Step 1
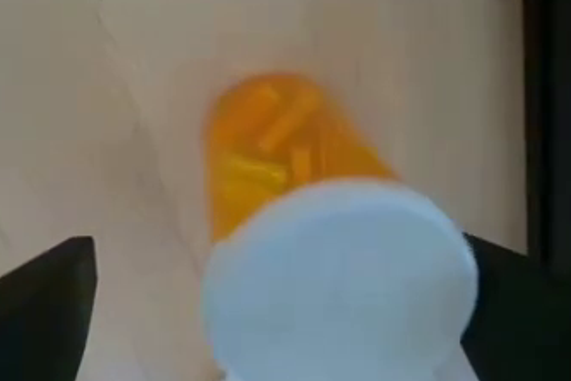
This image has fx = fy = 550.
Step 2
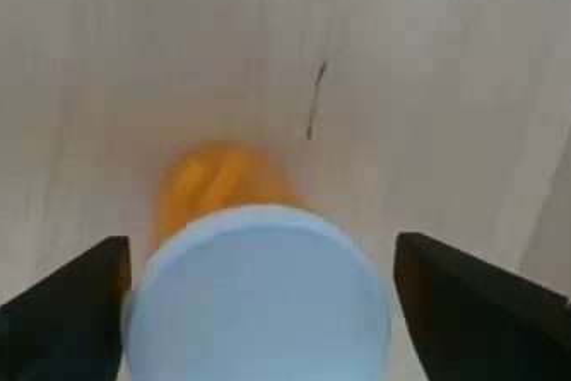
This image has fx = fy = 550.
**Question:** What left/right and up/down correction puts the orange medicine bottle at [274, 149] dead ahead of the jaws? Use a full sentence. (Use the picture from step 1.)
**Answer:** Aiming the tool tip at the orange medicine bottle at [274, 149] without moving forward requires 0.3 cm right and 1.8 cm up.

